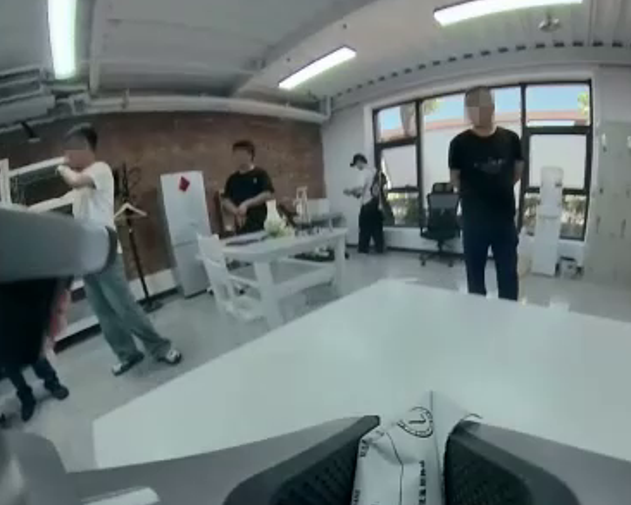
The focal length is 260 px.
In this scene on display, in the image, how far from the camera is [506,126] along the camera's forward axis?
282.9 centimetres

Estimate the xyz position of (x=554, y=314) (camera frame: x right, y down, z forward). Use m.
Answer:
(0.380, 0.094, 0.298)

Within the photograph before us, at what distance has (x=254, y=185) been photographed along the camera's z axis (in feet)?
8.932

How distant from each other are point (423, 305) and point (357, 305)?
12.2 cm

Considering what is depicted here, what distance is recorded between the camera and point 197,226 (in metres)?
3.416

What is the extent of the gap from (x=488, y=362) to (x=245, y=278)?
1389 mm

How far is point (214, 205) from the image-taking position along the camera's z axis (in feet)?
13.490

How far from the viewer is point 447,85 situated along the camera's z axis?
3.185 m

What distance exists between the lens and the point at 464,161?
1.384 m

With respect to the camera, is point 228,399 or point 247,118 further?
point 247,118

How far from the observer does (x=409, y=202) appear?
430.2 cm

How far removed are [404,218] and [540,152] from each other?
243.5 centimetres

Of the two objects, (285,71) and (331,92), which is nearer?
(285,71)

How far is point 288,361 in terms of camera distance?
1.149ft

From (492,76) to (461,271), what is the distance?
2.714 meters

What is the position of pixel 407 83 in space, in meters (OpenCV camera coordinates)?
(1.215, -2.616, 3.531)

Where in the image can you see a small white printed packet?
(400, 504)

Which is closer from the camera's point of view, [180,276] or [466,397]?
[466,397]
